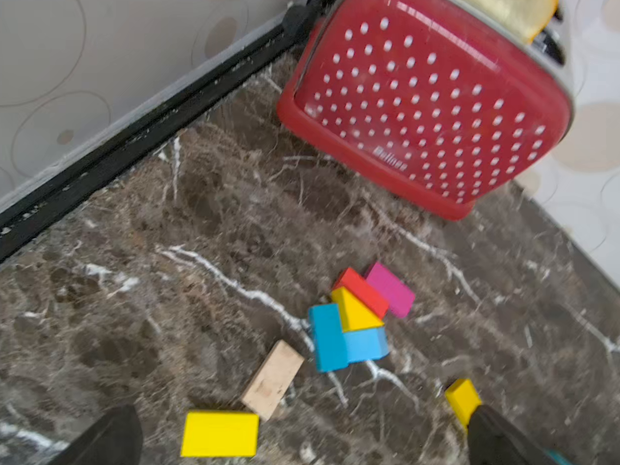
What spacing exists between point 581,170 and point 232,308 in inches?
21.39

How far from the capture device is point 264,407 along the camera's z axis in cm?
29.3

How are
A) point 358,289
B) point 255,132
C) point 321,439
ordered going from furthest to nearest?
point 255,132
point 358,289
point 321,439

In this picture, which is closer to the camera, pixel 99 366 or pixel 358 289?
pixel 99 366

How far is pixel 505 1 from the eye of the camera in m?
0.265

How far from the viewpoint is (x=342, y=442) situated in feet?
1.056

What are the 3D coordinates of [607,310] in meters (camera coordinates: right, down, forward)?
(0.456, 0.113, 0.524)

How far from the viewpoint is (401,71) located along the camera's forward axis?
30.0 cm

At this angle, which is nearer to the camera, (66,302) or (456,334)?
(66,302)

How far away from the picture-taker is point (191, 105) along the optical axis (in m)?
0.411

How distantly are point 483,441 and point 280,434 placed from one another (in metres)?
0.260

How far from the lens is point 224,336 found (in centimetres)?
31.3

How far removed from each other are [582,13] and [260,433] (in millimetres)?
569

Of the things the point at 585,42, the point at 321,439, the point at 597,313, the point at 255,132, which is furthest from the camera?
the point at 597,313

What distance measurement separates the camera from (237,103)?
0.397 metres

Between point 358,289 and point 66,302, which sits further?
point 358,289

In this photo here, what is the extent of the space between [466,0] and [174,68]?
1.042 feet

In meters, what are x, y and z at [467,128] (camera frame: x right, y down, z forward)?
(0.151, -0.093, 0.326)

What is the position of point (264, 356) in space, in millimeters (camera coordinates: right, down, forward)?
(-45, 113, 320)

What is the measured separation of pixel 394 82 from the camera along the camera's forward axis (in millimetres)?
309

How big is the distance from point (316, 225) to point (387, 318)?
12.8 centimetres

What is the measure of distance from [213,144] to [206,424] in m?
0.260

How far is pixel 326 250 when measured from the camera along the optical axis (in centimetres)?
38.1
